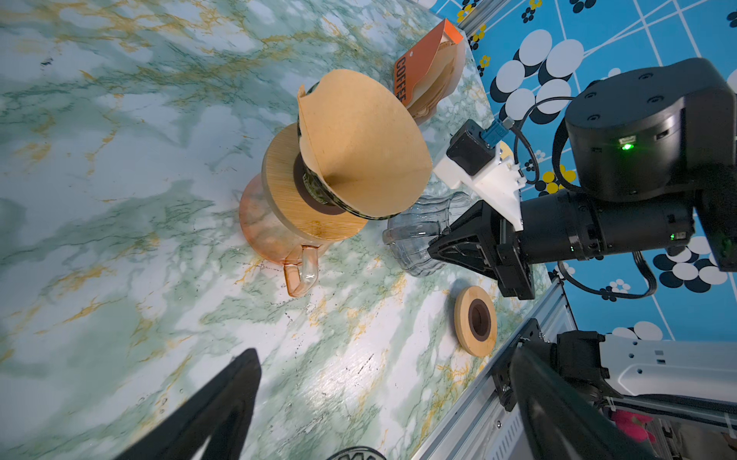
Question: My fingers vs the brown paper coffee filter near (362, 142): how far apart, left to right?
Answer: 0.015 m left.

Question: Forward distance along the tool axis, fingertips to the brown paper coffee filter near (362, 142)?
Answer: 0.150 m.

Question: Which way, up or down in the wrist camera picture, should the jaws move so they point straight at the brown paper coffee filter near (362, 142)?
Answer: Up.

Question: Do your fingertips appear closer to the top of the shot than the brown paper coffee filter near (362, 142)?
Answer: No.

